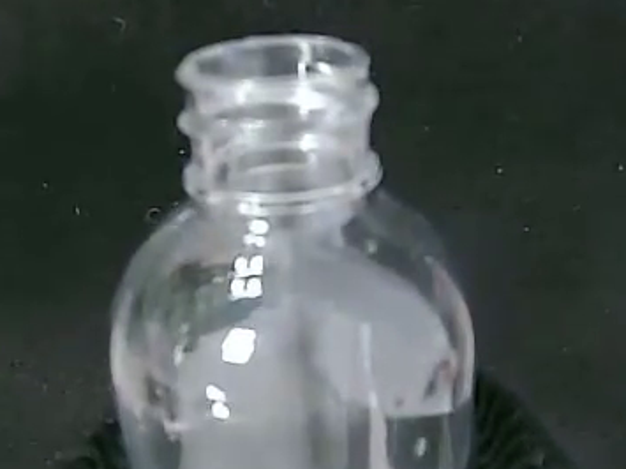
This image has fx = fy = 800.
(1) In the actual world, point (406, 152) is how far from point (193, 53)? (Unit: centimetres) A rough figure will do. Digits only.
Solution: 5
(2) Which is the far one, point (193, 53) or point (286, 245)?
Solution: point (193, 53)
(3) Could you figure out which of point (536, 288) and point (573, 13) is farther away?
Solution: point (536, 288)
(4) From the camera, how far is point (406, 152)? (Unit: centimetres) A rough figure will do. Digits only.
Solution: 17
(5) What depth does the camera see point (46, 226) at? (Unit: centimetres) A rough figure will do. Digits only.
Solution: 19
(6) Give me the depth of point (602, 327). (Unit: centimetres) A rough figure will do. Digits only.
Solution: 19
(7) Give me the direct distance from point (573, 13) to point (286, 245). (Unit: centimetres) A rough figure will do. Digits only.
Solution: 9
